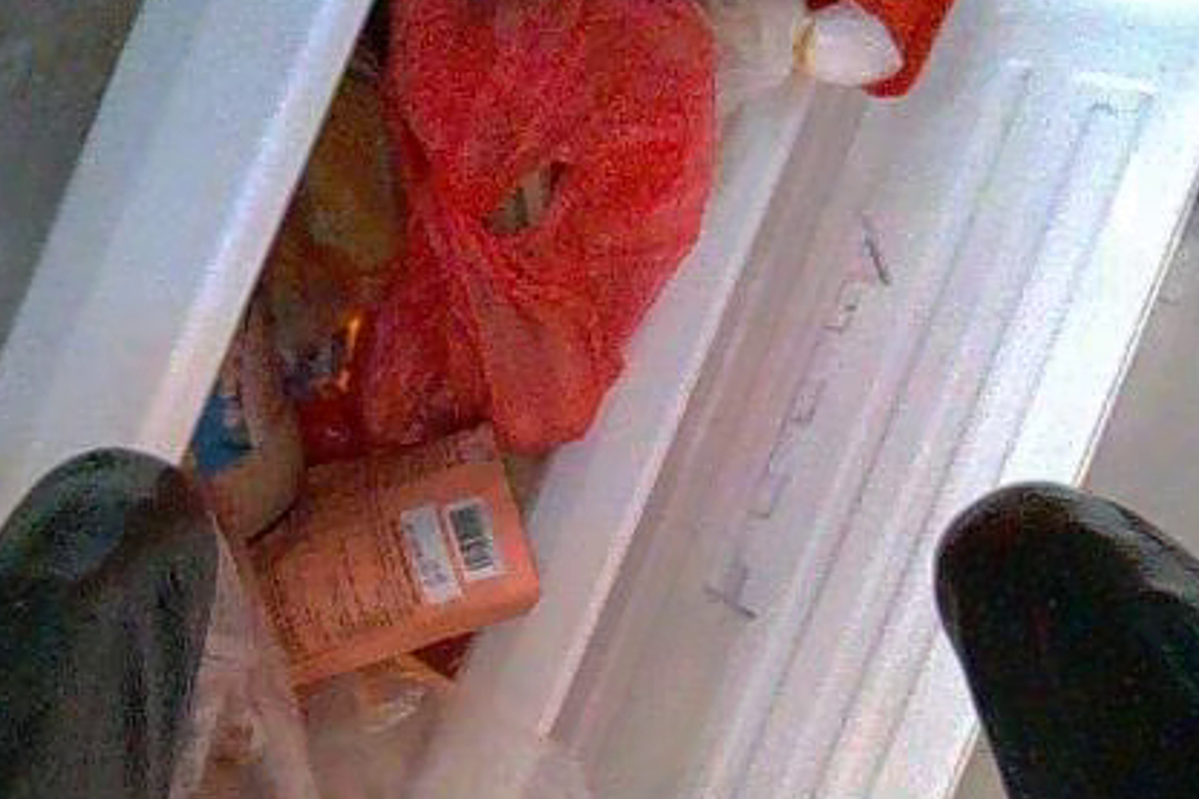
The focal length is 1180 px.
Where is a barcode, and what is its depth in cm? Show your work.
Pixel: (477, 540)
Edge pixels: (462, 502), (488, 578)
Size in the image = √((488 − 462)² + (578 − 502)²) = 80 px
Physical size ≈ 2.2 cm
Distance from the camera = focal length × physical size / size in the image = 1180 × 2.2 / 80 = 32.5 cm
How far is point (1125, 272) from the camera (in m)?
0.568
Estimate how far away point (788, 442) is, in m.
0.522
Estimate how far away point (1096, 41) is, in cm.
58.5
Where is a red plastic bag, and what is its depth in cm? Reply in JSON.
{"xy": [540, 116], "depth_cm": 27.0}
